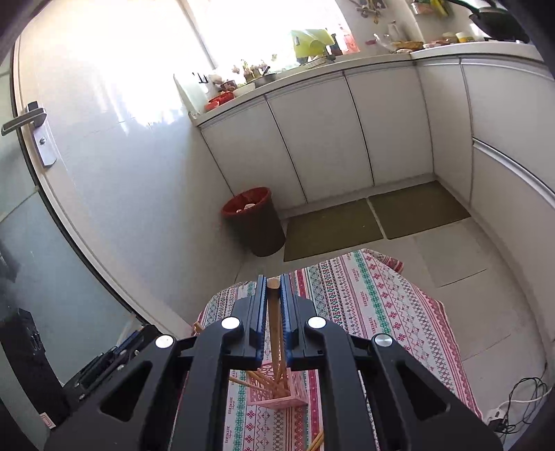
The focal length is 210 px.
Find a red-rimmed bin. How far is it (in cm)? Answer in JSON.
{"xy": [257, 224], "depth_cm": 103.1}
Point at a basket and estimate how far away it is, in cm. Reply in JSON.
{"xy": [255, 397], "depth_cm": 26.4}
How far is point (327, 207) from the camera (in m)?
1.251
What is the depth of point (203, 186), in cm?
99.4
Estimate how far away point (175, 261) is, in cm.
72.1
